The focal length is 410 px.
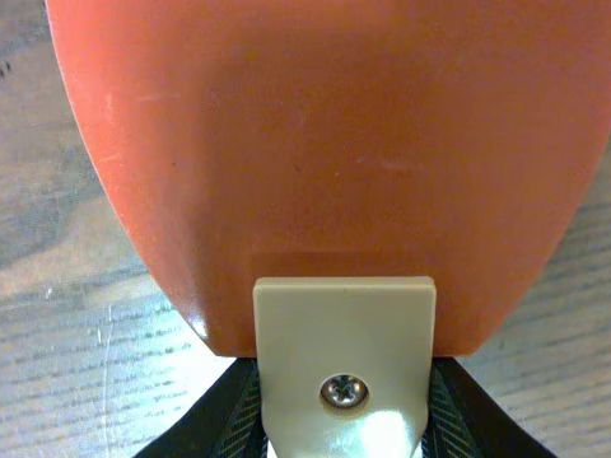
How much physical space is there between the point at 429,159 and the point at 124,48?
0.052 m

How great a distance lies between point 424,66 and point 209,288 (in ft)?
0.175

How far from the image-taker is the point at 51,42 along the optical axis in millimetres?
84

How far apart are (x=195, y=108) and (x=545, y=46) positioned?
0.056 meters

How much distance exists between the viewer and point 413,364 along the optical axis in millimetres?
74

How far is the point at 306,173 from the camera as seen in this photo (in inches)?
2.72

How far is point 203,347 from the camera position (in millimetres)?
100

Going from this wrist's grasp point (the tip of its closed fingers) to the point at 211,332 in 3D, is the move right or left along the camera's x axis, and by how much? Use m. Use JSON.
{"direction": "left", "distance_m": 0.026}

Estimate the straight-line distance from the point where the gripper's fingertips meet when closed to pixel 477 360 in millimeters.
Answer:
34

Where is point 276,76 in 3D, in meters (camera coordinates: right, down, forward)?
(-0.004, -0.024, 0.065)

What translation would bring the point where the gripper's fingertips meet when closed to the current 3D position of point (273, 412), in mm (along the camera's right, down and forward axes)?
(-14, 1, -15)

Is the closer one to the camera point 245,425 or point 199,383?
point 245,425

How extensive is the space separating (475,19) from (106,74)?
0.059 m

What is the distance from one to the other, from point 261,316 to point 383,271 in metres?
0.023

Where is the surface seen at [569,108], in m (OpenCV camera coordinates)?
(0.043, -0.020, 0.064)

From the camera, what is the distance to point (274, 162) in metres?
0.069

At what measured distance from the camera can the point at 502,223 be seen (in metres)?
0.070

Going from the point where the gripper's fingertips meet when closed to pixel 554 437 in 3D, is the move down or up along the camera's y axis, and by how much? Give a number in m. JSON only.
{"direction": "down", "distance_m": 0.018}

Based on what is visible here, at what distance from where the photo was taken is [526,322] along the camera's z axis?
0.301ft

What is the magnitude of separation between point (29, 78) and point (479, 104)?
0.283 ft

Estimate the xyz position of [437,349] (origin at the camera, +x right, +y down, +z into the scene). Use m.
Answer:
(0.025, 0.023, 0.077)

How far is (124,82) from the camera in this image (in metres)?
0.069

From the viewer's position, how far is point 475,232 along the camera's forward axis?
0.070 meters

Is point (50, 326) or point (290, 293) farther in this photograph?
point (50, 326)
